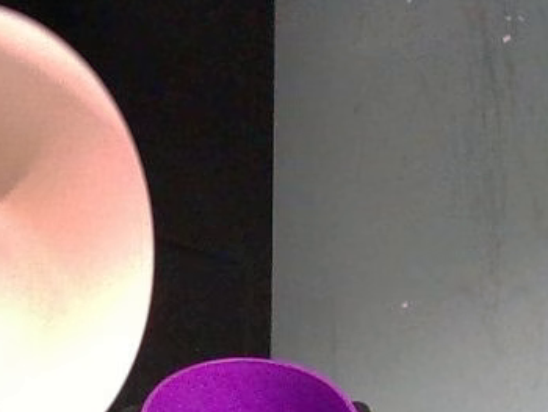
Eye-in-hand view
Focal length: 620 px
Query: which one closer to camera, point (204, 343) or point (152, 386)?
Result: Closer: point (152, 386)
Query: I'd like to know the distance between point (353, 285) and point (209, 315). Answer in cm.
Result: Just about 40.4 centimeters.
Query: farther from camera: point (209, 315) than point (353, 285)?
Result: No
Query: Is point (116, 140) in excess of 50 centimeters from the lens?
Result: No
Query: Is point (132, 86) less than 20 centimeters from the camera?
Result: No
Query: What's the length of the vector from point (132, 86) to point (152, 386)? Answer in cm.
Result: Best guess: 17.7 centimeters.
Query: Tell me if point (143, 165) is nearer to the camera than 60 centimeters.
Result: Yes
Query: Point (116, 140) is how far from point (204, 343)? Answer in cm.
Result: Just about 21.5 centimeters.
